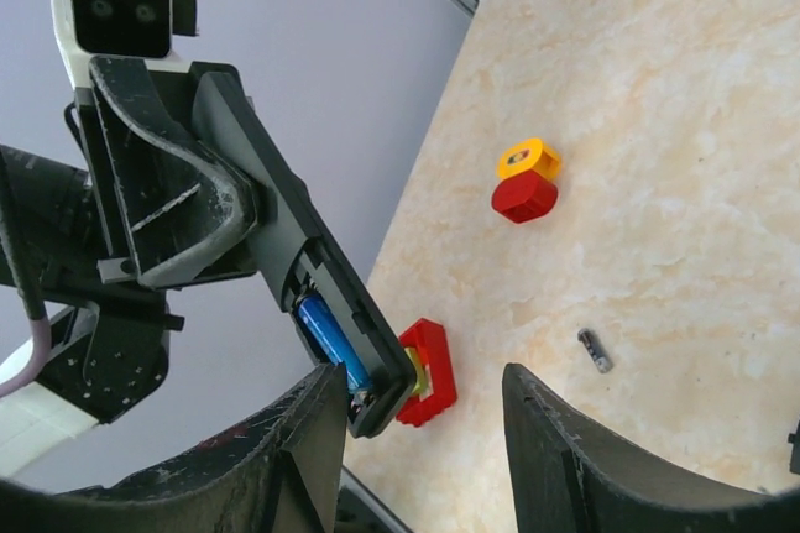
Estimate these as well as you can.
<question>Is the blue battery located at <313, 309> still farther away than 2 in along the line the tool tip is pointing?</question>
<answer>nope</answer>
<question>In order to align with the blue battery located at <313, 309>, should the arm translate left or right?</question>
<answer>Hmm, left.</answer>
